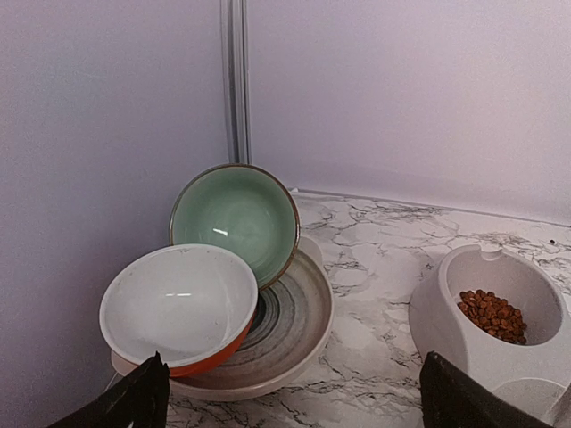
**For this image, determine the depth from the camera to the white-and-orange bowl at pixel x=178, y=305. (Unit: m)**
About 0.230 m.

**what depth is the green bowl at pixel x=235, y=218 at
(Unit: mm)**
About 288 mm.

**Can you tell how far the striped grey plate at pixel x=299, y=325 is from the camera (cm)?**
About 24.3 cm.

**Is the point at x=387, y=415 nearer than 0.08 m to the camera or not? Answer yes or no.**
No.

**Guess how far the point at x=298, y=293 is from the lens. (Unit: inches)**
About 10.7 in.

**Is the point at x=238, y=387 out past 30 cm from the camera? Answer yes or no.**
No.

